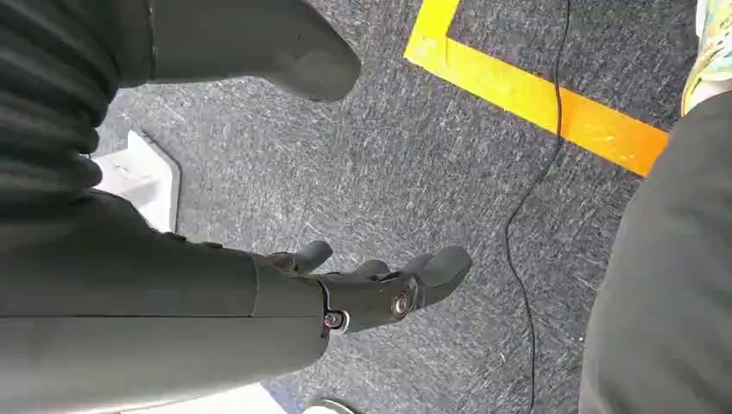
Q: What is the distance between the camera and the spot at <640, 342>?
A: 26.1 cm
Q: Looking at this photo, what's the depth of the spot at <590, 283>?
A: 56.6 cm
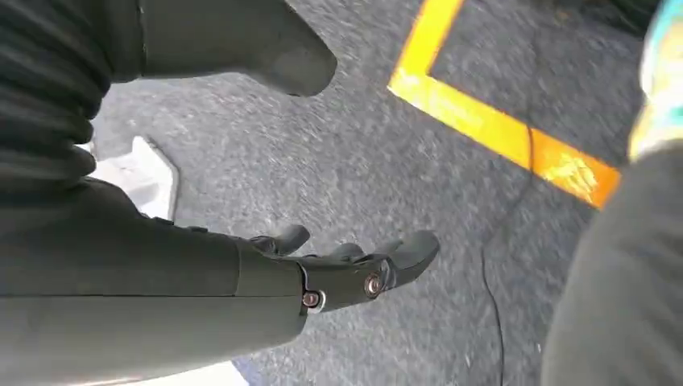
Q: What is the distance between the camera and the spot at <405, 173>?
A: 69.9 cm
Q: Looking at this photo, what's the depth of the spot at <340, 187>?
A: 80.2 cm
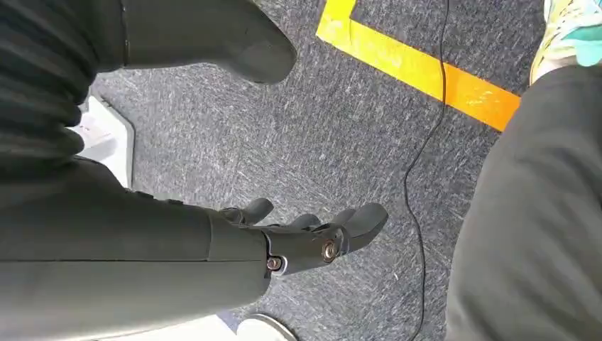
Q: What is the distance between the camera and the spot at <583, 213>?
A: 26.9 cm
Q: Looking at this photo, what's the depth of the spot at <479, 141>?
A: 53.8 cm
